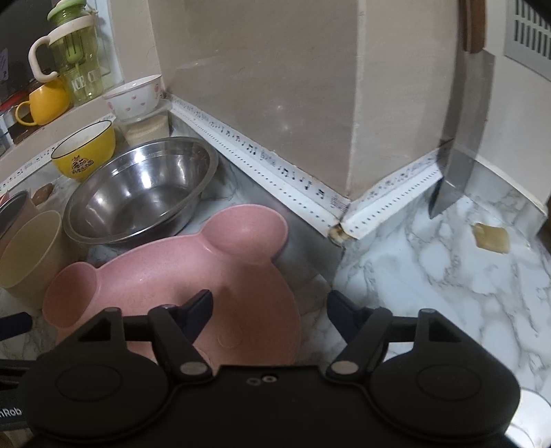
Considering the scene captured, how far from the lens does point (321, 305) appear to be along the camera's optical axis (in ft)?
0.633

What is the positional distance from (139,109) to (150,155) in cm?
12.1

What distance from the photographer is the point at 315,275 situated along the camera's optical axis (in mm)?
209

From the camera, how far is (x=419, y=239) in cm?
23.0

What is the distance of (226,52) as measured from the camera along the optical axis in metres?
0.190

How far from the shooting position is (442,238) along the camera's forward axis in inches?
8.97

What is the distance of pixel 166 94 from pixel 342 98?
44.8cm

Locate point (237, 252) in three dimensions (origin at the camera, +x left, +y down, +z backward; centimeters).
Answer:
(2.7, 1.5, -21.2)

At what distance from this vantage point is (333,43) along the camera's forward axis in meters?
0.103

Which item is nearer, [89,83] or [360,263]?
[360,263]

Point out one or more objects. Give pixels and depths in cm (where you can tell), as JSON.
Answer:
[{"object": "large steel bowl", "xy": [141, 189], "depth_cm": 31.4}, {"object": "cleaver", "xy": [461, 138], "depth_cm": 18.9}, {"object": "yellow bowl", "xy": [84, 148], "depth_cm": 30.5}, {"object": "green bottle", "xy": [74, 59]}, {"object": "beige bowl", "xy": [27, 255]}, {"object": "tiled pillar", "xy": [258, 103], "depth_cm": 19.2}]

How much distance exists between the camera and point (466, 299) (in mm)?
178

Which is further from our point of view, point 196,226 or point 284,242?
point 196,226

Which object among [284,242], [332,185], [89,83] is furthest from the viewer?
[89,83]

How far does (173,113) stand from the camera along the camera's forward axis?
1.257 feet

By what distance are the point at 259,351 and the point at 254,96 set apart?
19.4 centimetres

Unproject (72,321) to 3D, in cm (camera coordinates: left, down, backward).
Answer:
(17.6, 7.8, -16.9)

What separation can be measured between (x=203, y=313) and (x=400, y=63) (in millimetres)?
176
